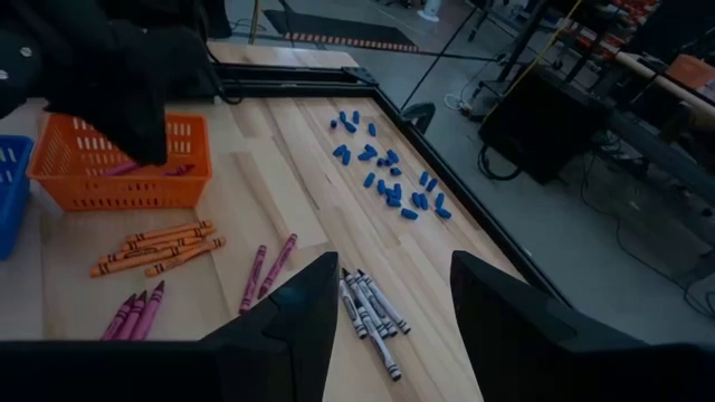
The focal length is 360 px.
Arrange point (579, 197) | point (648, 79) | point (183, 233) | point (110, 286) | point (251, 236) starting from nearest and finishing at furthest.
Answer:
1. point (110, 286)
2. point (183, 233)
3. point (251, 236)
4. point (648, 79)
5. point (579, 197)

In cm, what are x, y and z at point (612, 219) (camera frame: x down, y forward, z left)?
(11.1, 237.2, -165.2)

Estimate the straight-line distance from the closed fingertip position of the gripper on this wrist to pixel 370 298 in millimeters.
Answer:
305

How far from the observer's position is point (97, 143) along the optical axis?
41.0cm

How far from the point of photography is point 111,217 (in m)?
0.376

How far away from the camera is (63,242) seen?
1.122 feet

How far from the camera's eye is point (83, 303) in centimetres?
31.2

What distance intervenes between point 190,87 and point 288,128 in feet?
0.504

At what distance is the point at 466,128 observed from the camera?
2.614 m

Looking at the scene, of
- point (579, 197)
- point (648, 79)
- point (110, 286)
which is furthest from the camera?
point (579, 197)

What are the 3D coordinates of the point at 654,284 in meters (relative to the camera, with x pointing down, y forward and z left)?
(0.457, 2.022, -1.642)

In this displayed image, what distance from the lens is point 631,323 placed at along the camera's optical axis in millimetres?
1738

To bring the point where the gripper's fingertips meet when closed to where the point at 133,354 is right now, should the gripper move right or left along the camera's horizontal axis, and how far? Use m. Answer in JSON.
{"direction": "left", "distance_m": 0.033}

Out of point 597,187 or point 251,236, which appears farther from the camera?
point 597,187

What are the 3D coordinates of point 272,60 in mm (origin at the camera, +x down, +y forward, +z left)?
(-270, 694, 169)

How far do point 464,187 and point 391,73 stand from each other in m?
2.551

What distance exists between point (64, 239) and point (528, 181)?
2.461m

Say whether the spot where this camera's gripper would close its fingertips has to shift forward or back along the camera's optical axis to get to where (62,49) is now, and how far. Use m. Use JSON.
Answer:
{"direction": "forward", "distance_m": 0.126}

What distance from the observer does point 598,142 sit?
252.0 centimetres

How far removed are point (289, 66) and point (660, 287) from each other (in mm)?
2360

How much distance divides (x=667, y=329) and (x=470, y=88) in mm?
2214

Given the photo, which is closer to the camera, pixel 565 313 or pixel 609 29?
pixel 565 313

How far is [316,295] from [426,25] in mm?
4610

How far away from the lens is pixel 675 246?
2.386 metres

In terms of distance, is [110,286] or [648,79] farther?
[648,79]

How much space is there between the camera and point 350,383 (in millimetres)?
338

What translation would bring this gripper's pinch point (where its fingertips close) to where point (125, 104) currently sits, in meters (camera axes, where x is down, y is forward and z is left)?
(-0.092, 0.163, 0.187)
